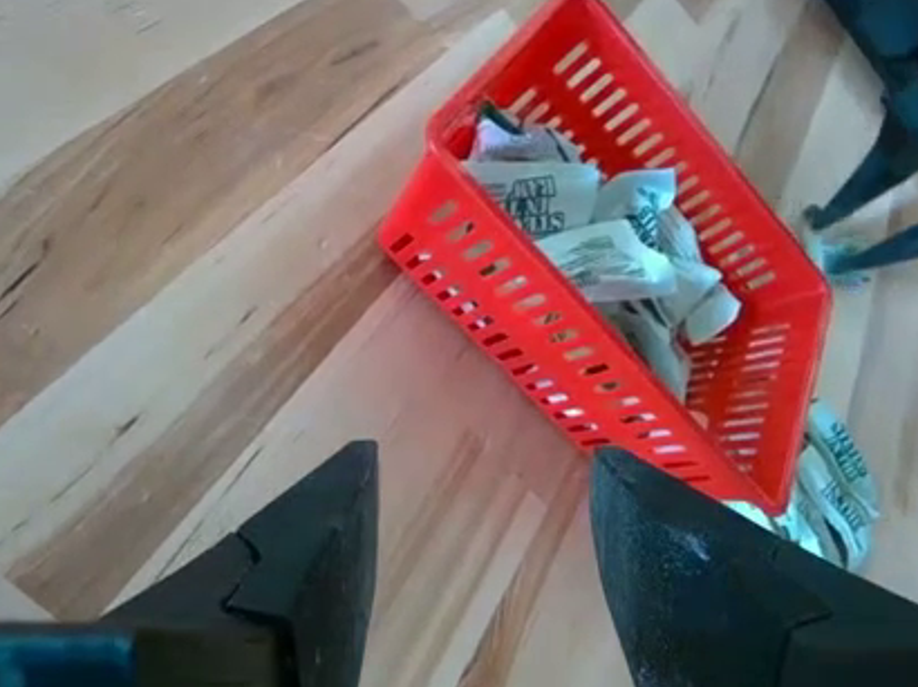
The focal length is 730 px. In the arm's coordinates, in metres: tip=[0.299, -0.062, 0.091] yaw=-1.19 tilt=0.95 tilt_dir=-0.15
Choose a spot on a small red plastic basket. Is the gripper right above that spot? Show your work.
Small red plastic basket: pixel (569, 74)
Where the gripper would land: (250, 565)
Error right in the picture: about 0.082 m
Error up in the picture: about 0.172 m
Picture right, in the arm's axes = (cos(yaw), sin(yaw)) = (cos(-1.19), sin(-1.19)) = (0.372, -0.928)
Picture up, in the arm's axes = (-sin(yaw), cos(yaw)) = (0.928, 0.372)
Move = error right * picture right + error up * picture up = 0.082 * (0.372, -0.928) + 0.172 * (0.928, 0.372) = (0.190, -0.012) m
Goal = tip + move = (0.299, -0.062) + (0.190, -0.012) = (0.489, -0.074) m
Distance to move = sqrt(0.190^2 + (-0.012)^2) = 0.190 m
Lined up (within 0.02 m)? 0.190 >= 0.02, so no
